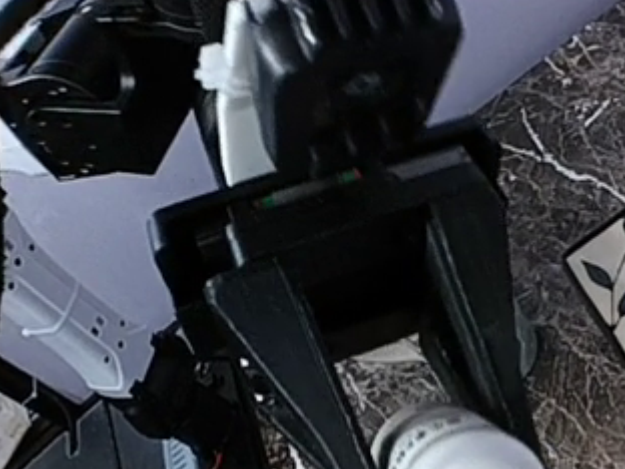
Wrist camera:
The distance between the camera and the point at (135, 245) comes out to 32 in.
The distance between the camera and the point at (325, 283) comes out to 7 in.
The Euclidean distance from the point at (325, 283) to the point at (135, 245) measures 26 in.
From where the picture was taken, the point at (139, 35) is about 10 in away.
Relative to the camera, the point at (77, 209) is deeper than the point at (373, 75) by 25 in.
